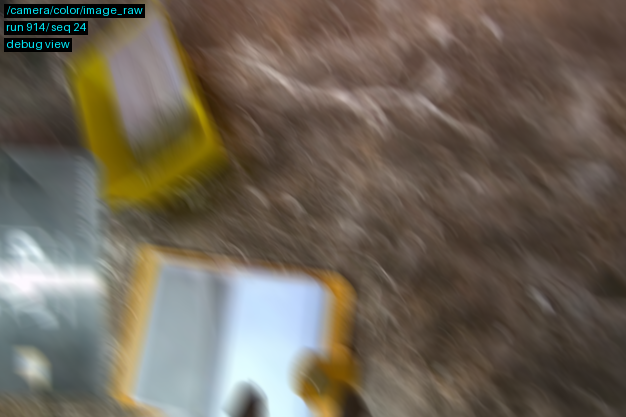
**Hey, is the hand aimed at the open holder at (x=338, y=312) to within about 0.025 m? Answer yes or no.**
no

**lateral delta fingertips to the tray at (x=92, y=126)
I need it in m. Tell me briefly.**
Something like 0.158 m left.

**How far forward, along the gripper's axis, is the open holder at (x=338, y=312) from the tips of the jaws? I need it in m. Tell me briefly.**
0.088 m more.

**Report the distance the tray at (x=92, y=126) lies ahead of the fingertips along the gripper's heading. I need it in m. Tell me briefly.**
It's 0.195 m.

